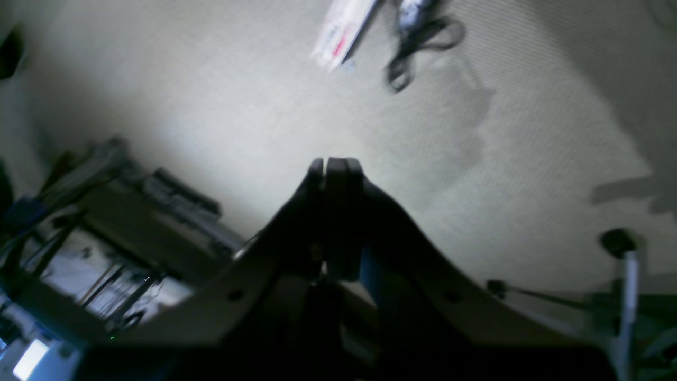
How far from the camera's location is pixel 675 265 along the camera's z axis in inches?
22.81

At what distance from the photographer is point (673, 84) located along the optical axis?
1.349 feet

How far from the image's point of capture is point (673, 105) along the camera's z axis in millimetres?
426
